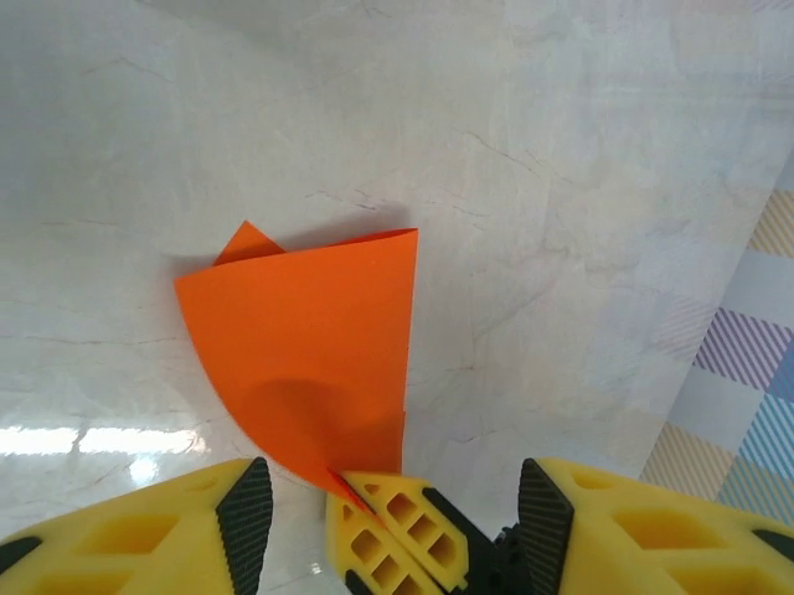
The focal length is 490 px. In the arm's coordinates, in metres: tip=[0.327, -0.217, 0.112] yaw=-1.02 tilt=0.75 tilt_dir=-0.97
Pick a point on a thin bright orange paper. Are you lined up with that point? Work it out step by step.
Thin bright orange paper: pixel (299, 334)
Spot straight below the gripper: (191, 324)
Offset right in the picture ≈ 0.037 m
Offset up in the picture ≈ -0.016 m
Picture right, in the arm's axes = (cos(yaw), sin(yaw)) = (cos(-1.02), sin(-1.02)) = (0.523, -0.852)
Picture up, in the arm's axes = (-sin(yaw), cos(yaw)) = (0.852, 0.523)
Move = offset right × picture right + offset up × picture up = 0.037 × (0.523, -0.852) + (-0.016) × (0.852, 0.523) = (0.006, -0.040) m
New position = tip + move = (0.327, -0.217) + (0.006, -0.040) = (0.333, -0.257) m
Distance to move = √(0.006² + (-0.040)²) = 0.040 m
Lined up (within 0.02 m)? 0.040 ≥ 0.02, so no
